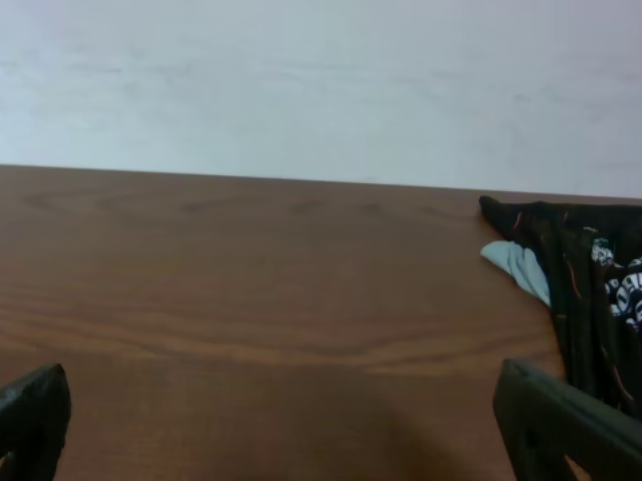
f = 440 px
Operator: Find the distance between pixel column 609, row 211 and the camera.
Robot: Around 518 mm
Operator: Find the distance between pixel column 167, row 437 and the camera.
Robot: Around 258 mm
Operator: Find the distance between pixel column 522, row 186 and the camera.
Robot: Around 613 mm
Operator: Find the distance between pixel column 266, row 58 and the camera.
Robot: Around 518 mm
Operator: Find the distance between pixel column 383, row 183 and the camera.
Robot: Around 609 mm
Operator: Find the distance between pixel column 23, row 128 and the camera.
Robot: Around 555 mm
